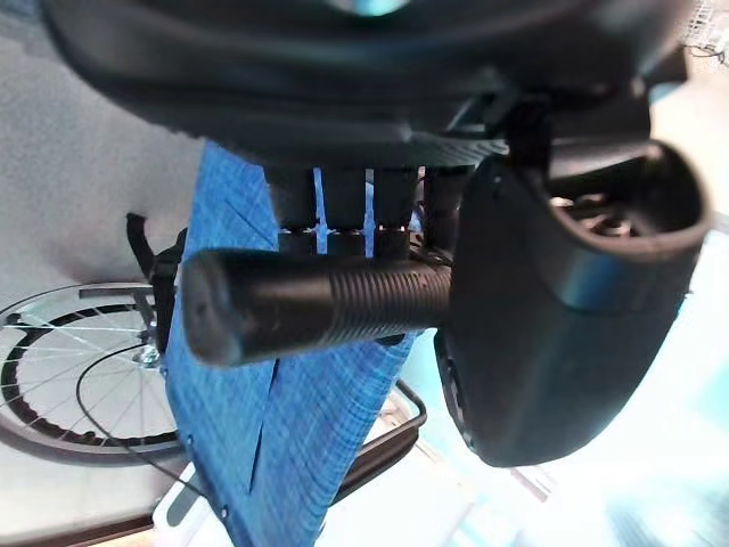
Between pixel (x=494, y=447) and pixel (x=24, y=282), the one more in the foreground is pixel (x=494, y=447).
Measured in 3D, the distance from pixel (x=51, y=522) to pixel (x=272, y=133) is 140.0 cm.
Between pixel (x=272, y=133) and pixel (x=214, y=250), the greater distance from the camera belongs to pixel (x=214, y=250).
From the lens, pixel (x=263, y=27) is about 4.0 cm away.
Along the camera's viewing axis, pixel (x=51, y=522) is 91.8 cm out.
